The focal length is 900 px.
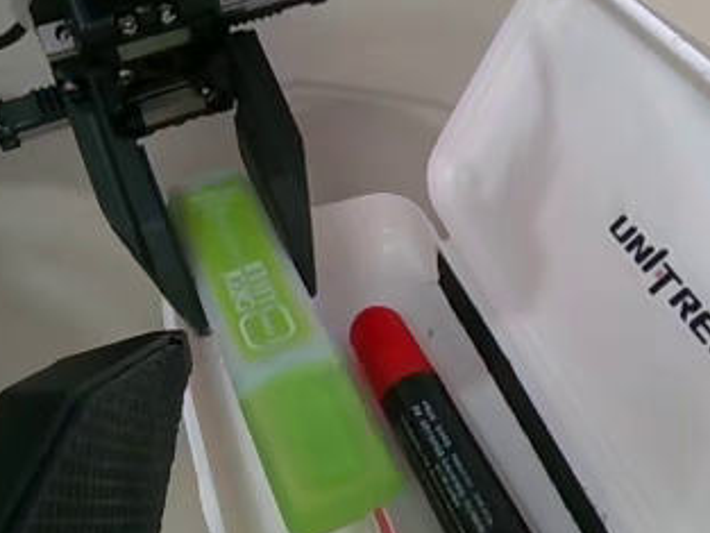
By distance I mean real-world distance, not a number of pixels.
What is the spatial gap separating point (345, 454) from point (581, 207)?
93 millimetres

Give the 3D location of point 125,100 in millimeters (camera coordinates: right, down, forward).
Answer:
(-59, -42, 235)

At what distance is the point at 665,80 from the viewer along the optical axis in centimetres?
21.2

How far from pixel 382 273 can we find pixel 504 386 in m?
0.062

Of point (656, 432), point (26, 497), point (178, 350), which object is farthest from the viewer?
point (656, 432)

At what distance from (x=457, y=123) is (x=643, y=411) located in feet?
0.375

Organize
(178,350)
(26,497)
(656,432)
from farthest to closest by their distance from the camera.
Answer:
(656,432) > (178,350) > (26,497)

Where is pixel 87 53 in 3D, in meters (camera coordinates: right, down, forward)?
(-0.065, -0.052, 0.222)

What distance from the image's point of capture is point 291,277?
22.3 centimetres

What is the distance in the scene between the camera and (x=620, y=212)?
0.220 metres

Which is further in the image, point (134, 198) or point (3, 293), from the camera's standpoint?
point (3, 293)

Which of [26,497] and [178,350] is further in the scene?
[178,350]

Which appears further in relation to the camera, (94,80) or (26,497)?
(94,80)

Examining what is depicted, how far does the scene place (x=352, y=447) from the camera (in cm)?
19.3

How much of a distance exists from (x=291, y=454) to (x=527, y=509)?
67 mm

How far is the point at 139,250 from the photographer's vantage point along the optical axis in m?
0.228

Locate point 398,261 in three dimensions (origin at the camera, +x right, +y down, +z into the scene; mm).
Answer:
(14, -1, 290)

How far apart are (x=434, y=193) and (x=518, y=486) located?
0.099 meters

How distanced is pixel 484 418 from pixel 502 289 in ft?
0.122

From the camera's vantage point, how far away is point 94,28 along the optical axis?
8.54 inches

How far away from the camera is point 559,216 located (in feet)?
0.785

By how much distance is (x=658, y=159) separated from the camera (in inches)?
8.33

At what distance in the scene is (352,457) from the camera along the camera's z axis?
192mm
